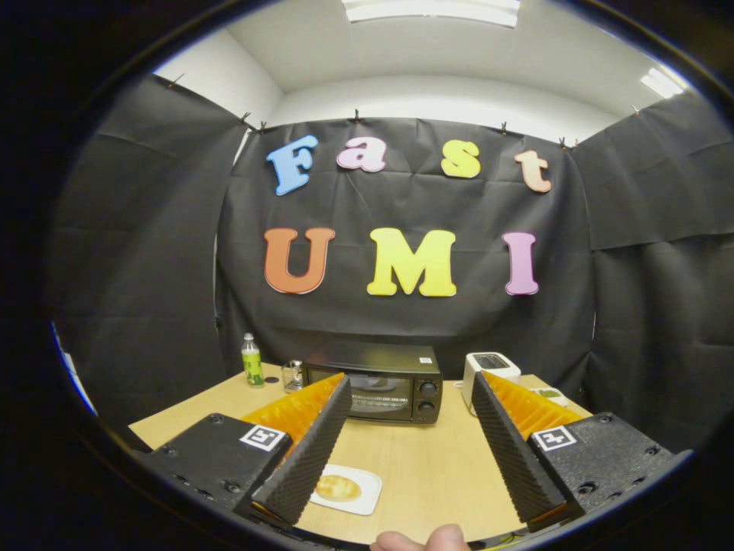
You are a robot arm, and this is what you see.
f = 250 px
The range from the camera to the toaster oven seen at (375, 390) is 51.3 cm.
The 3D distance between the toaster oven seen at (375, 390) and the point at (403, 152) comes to 112.1 cm.
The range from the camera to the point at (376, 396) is 51.4 cm.
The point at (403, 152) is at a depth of 105.6 cm.
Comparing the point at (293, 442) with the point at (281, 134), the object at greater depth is the point at (281, 134).
